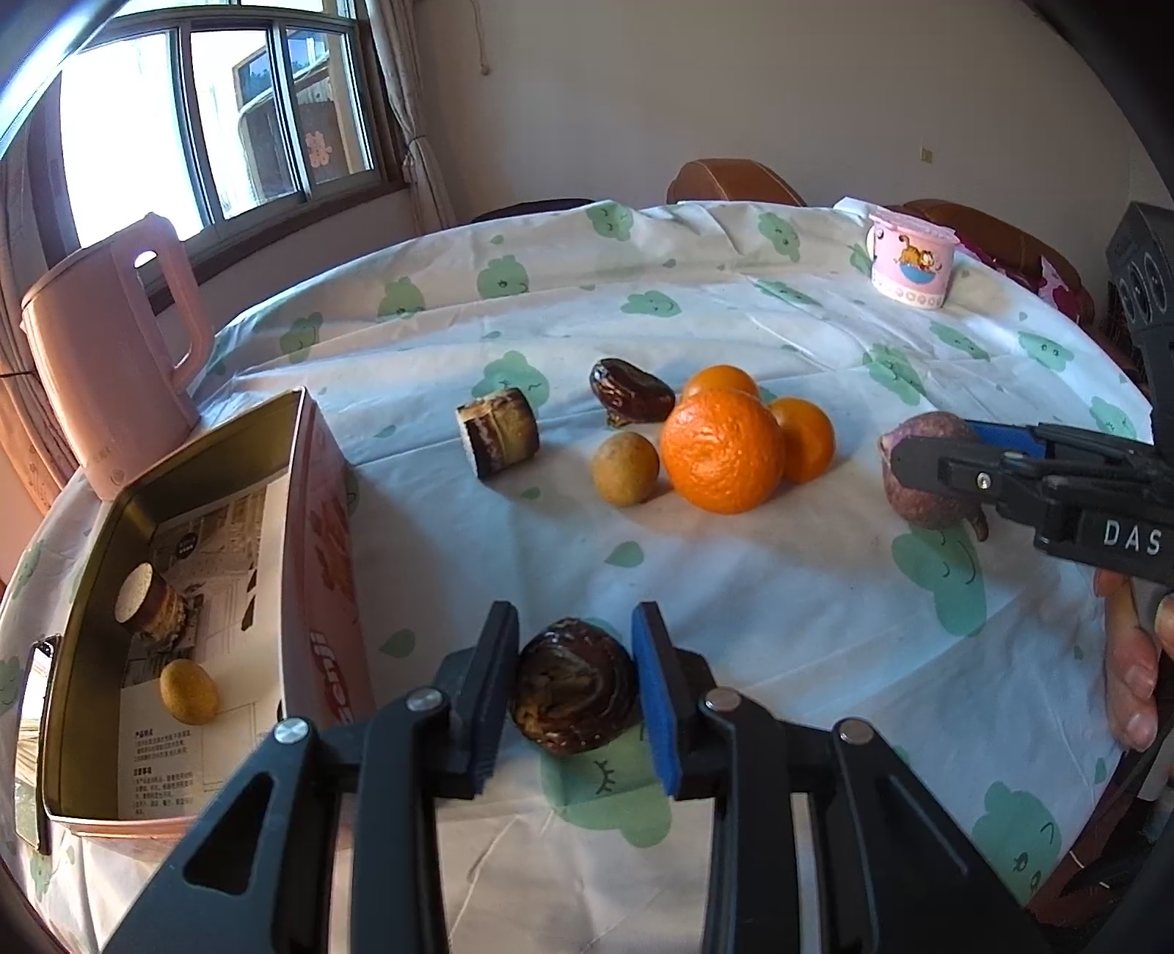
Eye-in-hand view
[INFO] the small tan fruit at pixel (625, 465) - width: 1.0 inches
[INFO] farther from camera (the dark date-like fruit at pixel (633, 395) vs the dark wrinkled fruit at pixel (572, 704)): the dark date-like fruit
